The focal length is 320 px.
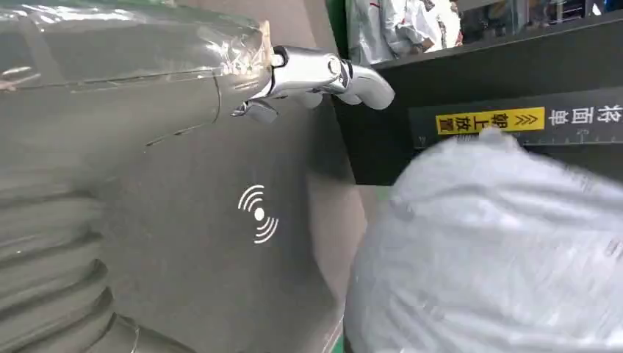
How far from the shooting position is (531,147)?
294 mm

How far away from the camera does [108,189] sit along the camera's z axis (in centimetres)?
19.2
